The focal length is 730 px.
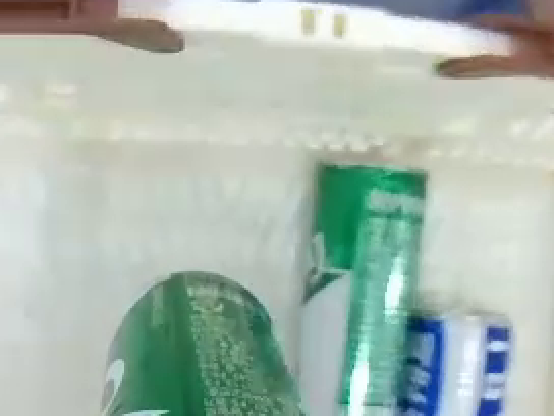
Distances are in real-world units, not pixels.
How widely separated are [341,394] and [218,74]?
0.17 metres

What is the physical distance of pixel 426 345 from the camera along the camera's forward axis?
0.33 meters

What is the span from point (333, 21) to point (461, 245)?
0.739ft

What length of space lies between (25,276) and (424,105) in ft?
0.68

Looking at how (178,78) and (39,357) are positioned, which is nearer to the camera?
(178,78)

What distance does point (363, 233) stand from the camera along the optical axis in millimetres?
321

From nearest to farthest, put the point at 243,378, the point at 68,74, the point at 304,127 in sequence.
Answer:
the point at 243,378 < the point at 68,74 < the point at 304,127

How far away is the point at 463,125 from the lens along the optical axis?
0.885 feet

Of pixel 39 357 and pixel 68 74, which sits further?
pixel 39 357

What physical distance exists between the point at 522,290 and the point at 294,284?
0.408 ft

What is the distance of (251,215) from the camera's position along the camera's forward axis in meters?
0.36

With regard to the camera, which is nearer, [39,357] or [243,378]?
[243,378]

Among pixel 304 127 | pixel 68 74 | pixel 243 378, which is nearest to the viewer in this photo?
pixel 243 378

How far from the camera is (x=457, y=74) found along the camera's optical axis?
18.7cm

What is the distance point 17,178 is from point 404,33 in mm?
227

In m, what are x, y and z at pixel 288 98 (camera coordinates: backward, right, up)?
(-0.244, 0.004, 0.036)

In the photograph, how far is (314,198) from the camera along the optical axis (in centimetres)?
34.4

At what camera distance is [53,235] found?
34.0 cm

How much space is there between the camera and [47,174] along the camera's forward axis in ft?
1.12

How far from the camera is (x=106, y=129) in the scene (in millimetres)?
328

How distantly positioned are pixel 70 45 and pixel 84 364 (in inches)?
8.08

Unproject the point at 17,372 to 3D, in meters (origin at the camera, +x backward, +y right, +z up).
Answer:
(-0.333, -0.126, -0.078)

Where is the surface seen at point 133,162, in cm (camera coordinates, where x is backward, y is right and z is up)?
(-34.8, -6.8, 2.3)
